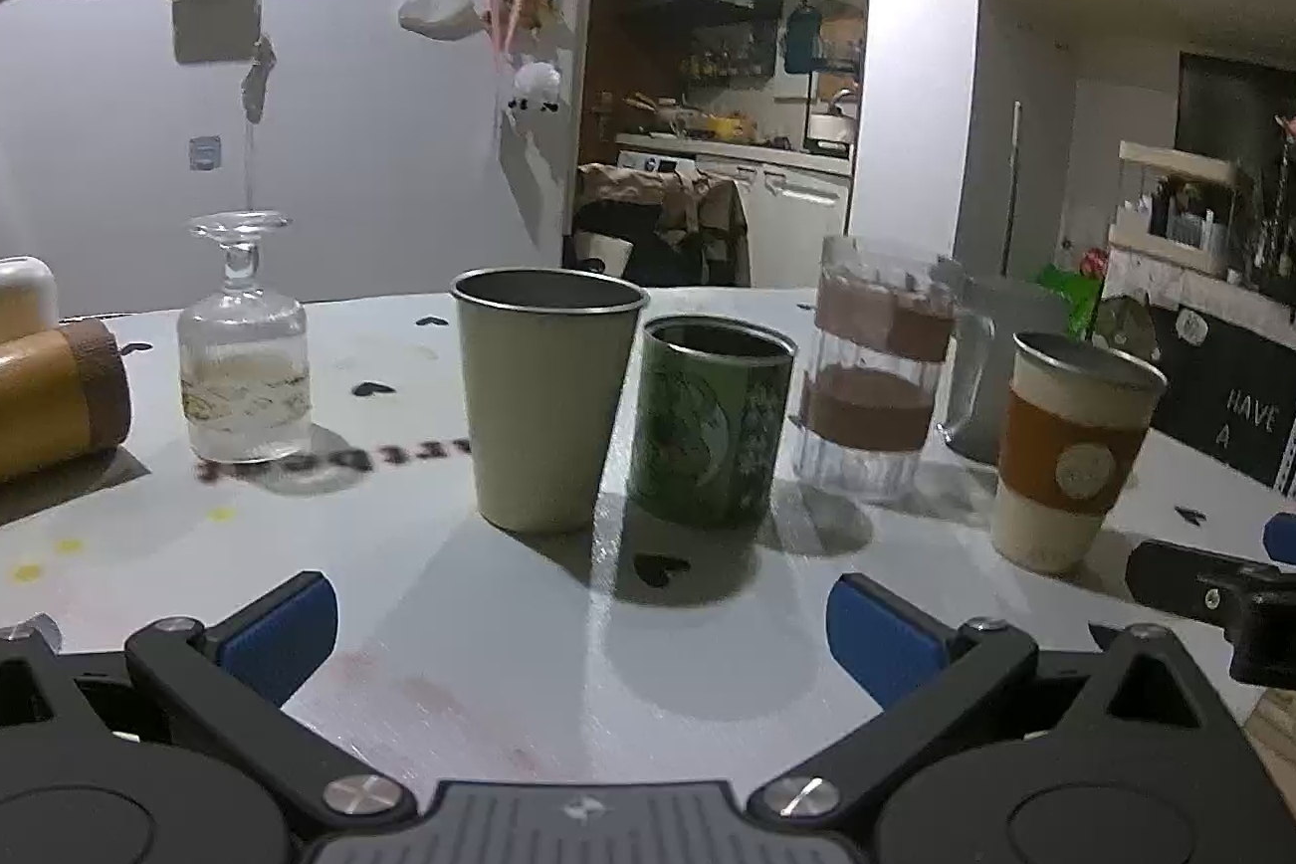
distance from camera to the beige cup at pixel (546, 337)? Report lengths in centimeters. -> I'd say 27.5 centimeters.
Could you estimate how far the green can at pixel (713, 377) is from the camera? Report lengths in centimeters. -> Depth: 30.9 centimeters.
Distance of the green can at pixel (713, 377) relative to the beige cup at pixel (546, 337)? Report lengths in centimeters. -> 7.7 centimeters or so.
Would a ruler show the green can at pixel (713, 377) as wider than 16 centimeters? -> No
